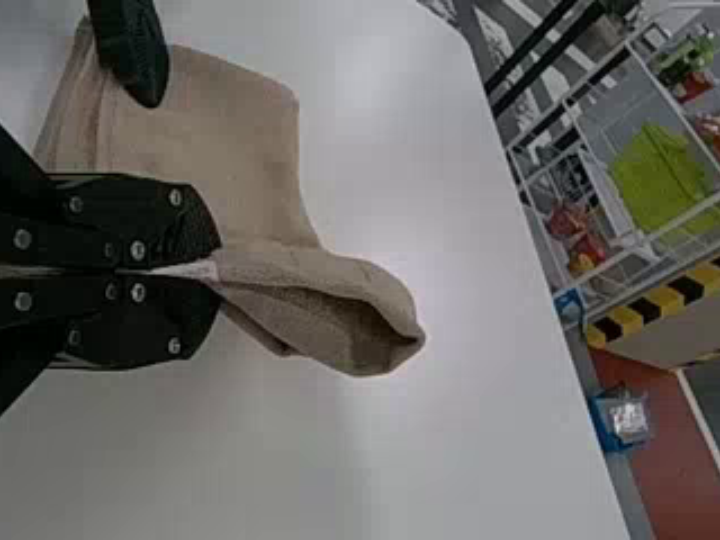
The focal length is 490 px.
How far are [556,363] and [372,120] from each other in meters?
0.347

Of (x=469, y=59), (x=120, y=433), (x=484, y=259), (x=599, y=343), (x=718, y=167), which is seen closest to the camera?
(x=120, y=433)

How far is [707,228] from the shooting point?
1.405 meters

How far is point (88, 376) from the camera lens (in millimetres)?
266

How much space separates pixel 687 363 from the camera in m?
2.519

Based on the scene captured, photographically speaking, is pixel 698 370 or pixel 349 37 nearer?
pixel 349 37

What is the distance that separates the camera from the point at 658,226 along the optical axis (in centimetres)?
141.9

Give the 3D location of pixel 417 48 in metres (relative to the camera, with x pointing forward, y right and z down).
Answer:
(0.775, 0.092, -0.355)

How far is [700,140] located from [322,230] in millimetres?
1396

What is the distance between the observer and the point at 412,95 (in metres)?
0.672

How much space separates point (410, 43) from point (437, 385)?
58.5cm

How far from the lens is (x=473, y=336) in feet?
1.525

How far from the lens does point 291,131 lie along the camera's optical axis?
1.440 feet

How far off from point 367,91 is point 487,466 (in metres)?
0.450

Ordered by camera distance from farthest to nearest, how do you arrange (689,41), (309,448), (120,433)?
(689,41) → (309,448) → (120,433)

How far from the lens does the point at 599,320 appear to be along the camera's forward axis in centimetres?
219.0

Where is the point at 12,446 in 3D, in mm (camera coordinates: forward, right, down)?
(234, -160, 82)

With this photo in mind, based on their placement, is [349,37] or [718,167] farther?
[718,167]

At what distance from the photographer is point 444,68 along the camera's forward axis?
2.608 ft

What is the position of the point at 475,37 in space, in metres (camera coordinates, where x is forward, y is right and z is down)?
(3.870, 0.936, -1.882)

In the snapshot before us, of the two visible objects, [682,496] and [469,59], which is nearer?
[469,59]

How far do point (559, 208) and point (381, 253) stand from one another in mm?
1424

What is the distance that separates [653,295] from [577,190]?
0.677 meters
